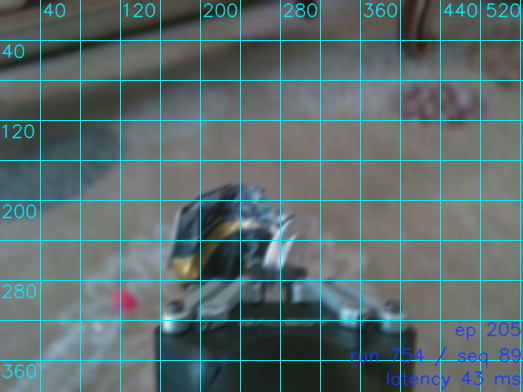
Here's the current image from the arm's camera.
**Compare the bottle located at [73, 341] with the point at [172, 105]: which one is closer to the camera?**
the bottle located at [73, 341]

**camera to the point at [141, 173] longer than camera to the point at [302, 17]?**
no

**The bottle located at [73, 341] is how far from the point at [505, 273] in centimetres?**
57.0 cm

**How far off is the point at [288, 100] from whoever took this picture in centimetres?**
86.4 cm

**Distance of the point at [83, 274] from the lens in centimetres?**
51.3 cm

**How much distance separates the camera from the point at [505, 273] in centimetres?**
41.1 cm

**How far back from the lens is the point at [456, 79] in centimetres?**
81.1 cm

